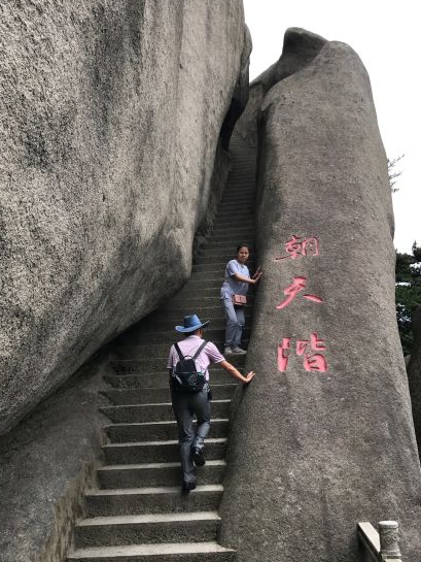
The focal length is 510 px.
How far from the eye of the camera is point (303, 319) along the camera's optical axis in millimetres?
6135

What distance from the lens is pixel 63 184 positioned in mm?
3222

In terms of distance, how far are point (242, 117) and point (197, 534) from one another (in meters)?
17.0

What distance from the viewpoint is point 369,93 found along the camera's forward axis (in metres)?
9.80

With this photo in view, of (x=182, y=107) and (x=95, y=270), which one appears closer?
(x=95, y=270)

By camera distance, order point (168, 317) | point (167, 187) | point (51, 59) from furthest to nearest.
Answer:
point (168, 317)
point (167, 187)
point (51, 59)

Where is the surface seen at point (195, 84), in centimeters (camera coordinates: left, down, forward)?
(22, -280, 737)

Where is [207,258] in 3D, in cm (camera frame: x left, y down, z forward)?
(6, -43, 977)

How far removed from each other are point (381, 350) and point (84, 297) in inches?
140

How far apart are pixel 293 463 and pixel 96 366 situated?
3.08m

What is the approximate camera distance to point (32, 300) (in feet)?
9.95

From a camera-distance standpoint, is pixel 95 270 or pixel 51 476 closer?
pixel 95 270

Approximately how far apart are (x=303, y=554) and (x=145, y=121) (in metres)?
4.13

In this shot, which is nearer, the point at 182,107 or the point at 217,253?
the point at 182,107

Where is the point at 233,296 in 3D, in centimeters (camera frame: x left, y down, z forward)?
(-33, 22, 724)

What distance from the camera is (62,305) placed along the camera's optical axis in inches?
138

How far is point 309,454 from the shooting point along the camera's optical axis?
4977 mm

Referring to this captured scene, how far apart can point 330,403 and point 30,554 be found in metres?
3.15

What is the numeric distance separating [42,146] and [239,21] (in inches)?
405

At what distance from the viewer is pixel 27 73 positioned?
8.78ft

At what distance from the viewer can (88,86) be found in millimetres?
3337

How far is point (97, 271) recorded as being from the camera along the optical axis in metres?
3.97

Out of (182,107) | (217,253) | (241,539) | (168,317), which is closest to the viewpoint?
(241,539)
